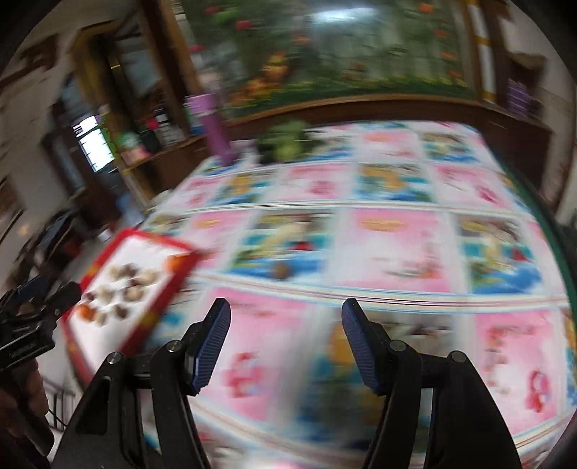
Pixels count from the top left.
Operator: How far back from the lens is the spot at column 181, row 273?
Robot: It's roughly 27.3cm from the lens.
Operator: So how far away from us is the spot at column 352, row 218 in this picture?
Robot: About 27.7cm.
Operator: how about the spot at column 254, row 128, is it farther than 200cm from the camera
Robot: no
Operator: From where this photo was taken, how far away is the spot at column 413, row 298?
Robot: Roughly 17.7cm.
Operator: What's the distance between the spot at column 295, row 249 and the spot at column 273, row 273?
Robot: Somewhere around 4.0cm.
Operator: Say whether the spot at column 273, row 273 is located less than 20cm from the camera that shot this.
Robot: no
